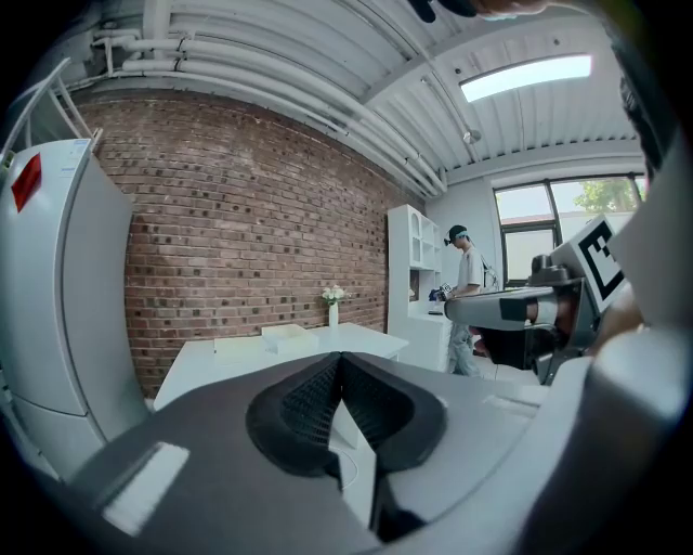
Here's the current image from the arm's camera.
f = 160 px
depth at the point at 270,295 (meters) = 1.01
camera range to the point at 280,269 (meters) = 1.06
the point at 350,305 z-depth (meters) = 1.45
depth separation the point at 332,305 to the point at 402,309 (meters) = 0.34
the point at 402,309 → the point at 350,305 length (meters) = 0.55
